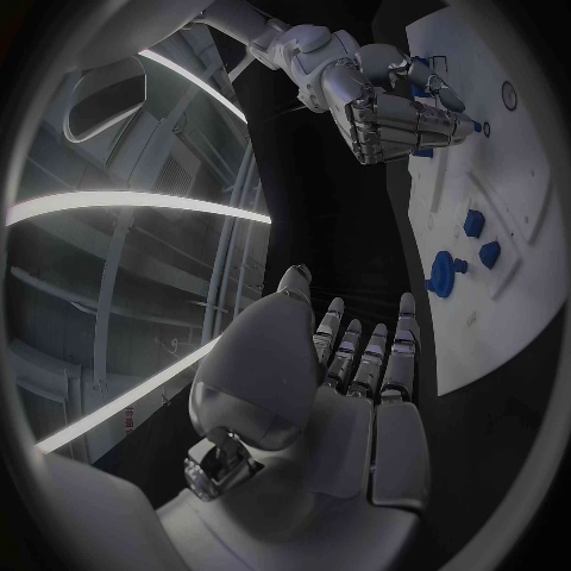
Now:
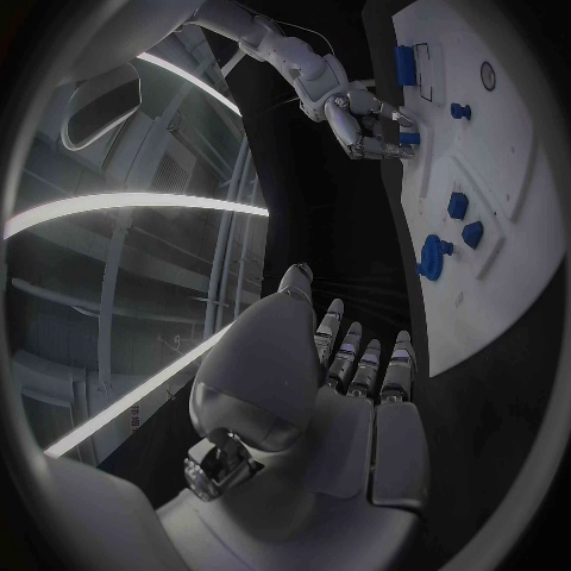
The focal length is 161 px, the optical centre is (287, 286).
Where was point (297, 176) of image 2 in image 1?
[301, 185]
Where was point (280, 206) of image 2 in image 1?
[282, 213]
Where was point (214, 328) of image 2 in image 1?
[212, 334]
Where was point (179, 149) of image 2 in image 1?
[183, 151]
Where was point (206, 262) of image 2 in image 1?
[206, 266]
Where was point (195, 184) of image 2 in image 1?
[198, 188]
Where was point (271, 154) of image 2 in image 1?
[276, 161]
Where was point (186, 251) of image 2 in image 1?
[186, 254]
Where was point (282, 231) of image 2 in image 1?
[284, 239]
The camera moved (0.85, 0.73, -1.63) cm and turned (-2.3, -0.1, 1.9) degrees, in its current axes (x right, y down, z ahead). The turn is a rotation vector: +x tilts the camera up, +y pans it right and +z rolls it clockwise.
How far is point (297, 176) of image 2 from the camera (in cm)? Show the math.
Match in image 1: (301, 185)
Lens distortion: too large to triangulate
Estimated depth ≈ 137.6 cm
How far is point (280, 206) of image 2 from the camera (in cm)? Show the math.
Match in image 1: (282, 213)
Lens distortion: too large to triangulate
Estimated depth ≈ 170.1 cm
